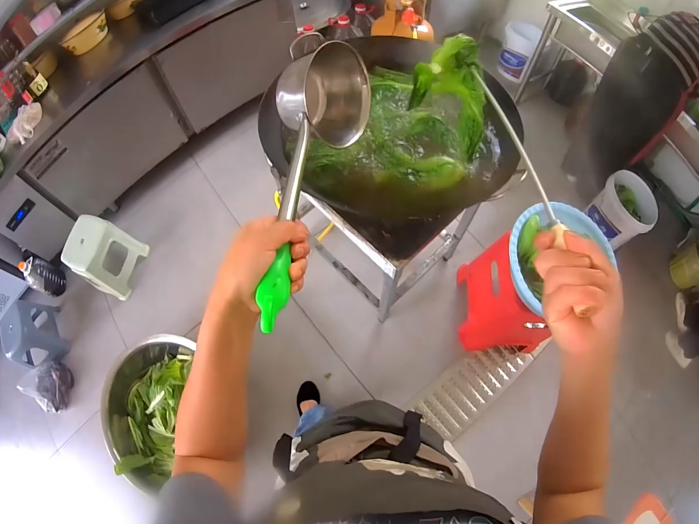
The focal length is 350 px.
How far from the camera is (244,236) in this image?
0.31 metres

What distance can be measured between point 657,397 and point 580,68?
2137 mm

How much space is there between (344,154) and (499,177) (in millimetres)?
347

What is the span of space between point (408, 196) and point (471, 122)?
0.665 feet

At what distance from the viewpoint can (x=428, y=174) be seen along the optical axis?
2.385 feet

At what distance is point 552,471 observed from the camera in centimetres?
27.4

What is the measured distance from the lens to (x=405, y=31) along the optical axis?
53.38 inches

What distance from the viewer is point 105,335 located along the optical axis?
1333 millimetres

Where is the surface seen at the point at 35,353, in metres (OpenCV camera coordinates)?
(-1.670, 0.438, 1.230)

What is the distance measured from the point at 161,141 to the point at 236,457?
5.128 ft

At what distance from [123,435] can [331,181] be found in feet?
4.69

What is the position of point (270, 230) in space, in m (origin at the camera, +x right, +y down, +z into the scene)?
(-0.072, -0.029, 0.312)

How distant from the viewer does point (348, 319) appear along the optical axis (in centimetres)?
140.2

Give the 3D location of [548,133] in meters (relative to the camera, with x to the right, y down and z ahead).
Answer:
(1.287, -0.867, 1.904)

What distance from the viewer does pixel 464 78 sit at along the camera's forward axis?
614 mm

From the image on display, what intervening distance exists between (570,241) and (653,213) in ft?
5.63

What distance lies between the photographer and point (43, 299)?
1.28m

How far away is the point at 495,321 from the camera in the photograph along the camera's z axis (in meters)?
1.10
